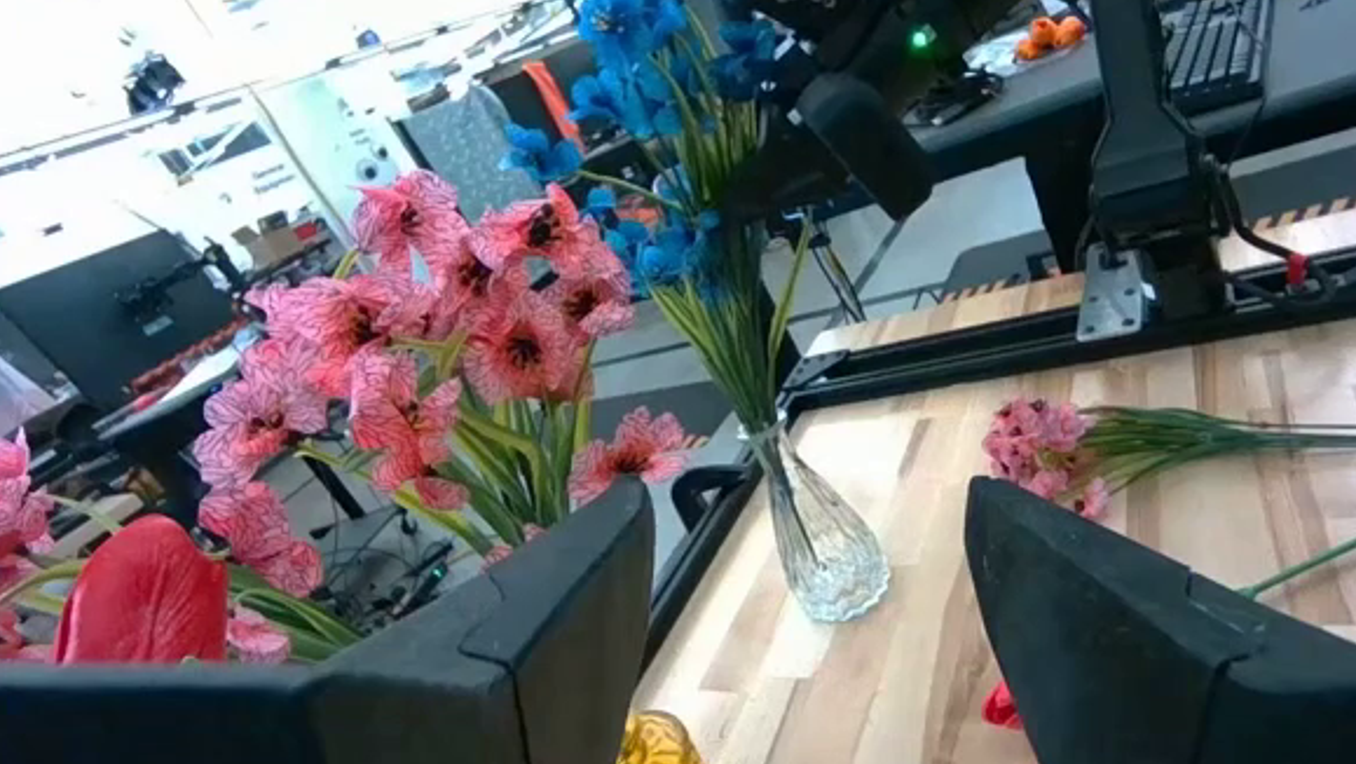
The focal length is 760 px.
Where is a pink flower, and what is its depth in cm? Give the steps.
Pixel: (640, 453)
Edge pixels: (572, 466), (682, 435)
Size in the image = √((682 - 572)² + (466 - 435)²) = 114 px
Actual size ≈ 3.1 cm
Depth = focal length · actual size / size in the image = 760 · 3.1 / 114 = 20.7 cm
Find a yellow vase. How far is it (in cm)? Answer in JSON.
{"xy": [652, 746], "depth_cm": 37.0}
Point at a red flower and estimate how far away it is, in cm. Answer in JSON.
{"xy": [240, 512], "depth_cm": 23.7}
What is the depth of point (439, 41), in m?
5.065
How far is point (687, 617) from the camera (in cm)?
57.3
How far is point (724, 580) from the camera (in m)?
0.592
